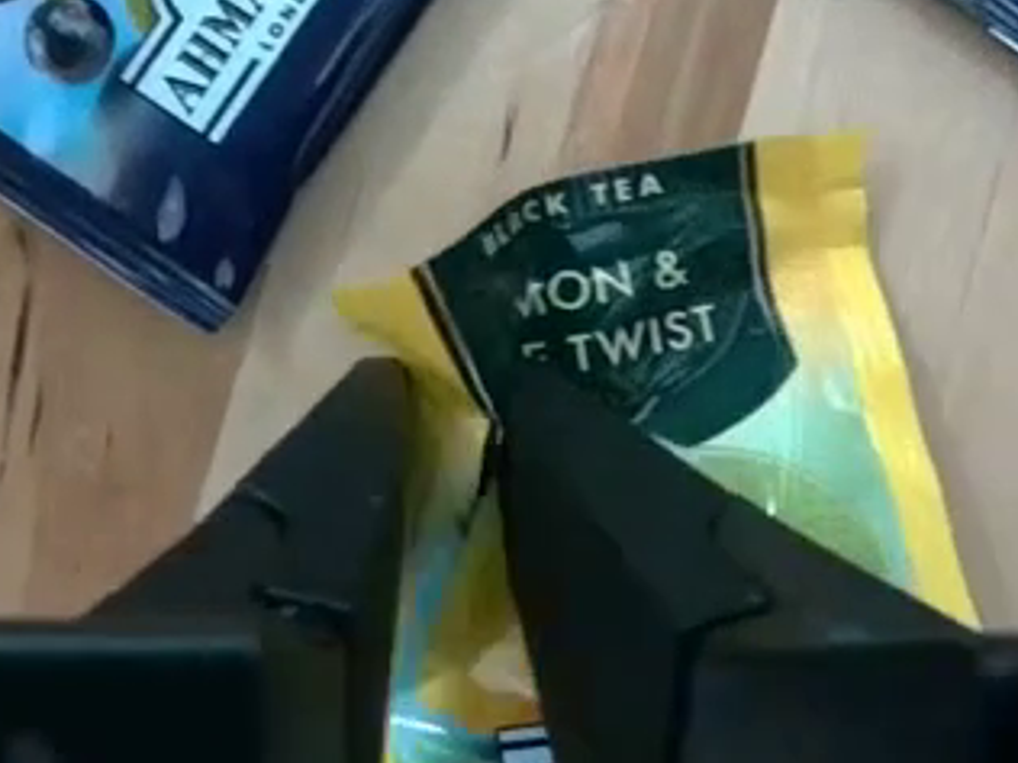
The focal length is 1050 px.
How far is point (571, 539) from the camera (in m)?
0.08
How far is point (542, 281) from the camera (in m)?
0.09
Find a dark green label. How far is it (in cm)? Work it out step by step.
Location: (610, 288)
Endpoints: (465, 349), (767, 282)
Apparent size = √((767 - 465)² + (349 - 282)²) = 309 px
True size ≈ 2.5 cm
Distance = focal length · true size / apparent size = 1050 · 2.5 / 309 = 8.5 cm
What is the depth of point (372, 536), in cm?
6.9
